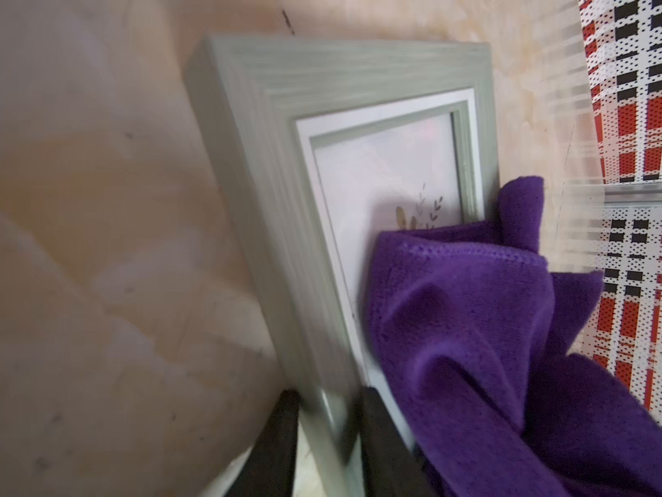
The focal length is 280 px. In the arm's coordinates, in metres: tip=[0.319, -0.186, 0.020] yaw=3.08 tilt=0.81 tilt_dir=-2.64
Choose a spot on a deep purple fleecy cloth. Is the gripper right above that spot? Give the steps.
Deep purple fleecy cloth: pixel (439, 301)
Where the gripper would land: (325, 402)
Offset right in the image: about 0.040 m
Offset up in the image: about 0.030 m
Image right, in the arm's axes = (cos(yaw), sin(yaw)) = (cos(3.08), sin(3.08)) = (-0.998, 0.062)
Image up, in the arm's axes = (-sin(yaw), cos(yaw)) = (-0.062, -0.998)
Move = offset right * image right + offset up * image up = 0.040 * (-0.998, 0.062) + 0.030 * (-0.062, -0.998) = (-0.042, -0.027) m
New position = tip + move = (0.319, -0.186) + (-0.042, -0.027) = (0.277, -0.213) m
Distance to move = sqrt((-0.042)^2 + (-0.027)^2) = 0.050 m
Lined up (within 0.02 m)? 0.050 >= 0.02, so no
